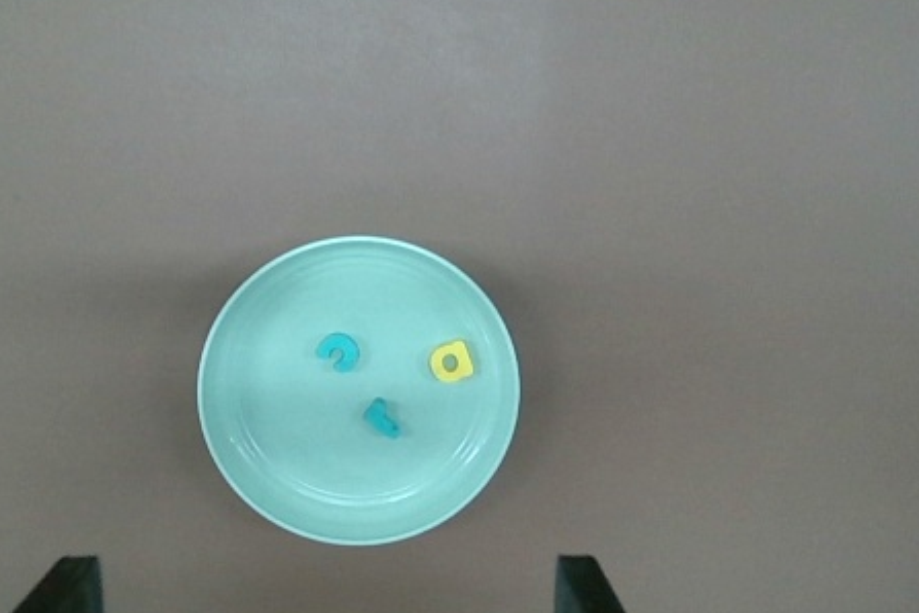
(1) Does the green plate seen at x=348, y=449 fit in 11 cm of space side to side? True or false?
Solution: false
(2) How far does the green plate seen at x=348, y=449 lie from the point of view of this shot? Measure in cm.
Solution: 51.4 cm
